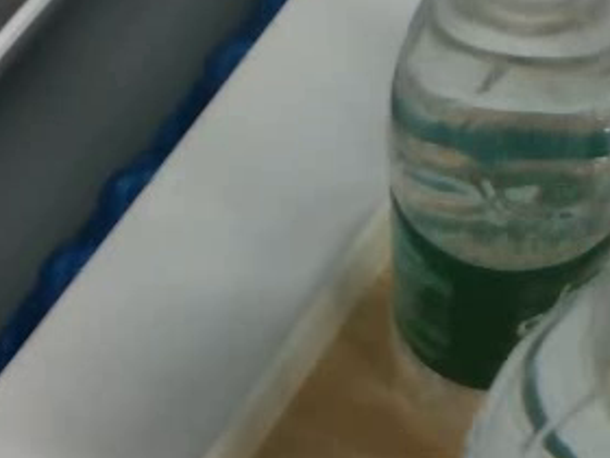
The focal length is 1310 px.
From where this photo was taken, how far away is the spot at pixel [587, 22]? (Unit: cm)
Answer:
Its depth is about 24.8 centimetres.
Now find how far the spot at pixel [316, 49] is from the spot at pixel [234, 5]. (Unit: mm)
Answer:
Estimated: 288 millimetres.
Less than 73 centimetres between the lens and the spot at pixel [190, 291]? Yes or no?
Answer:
yes
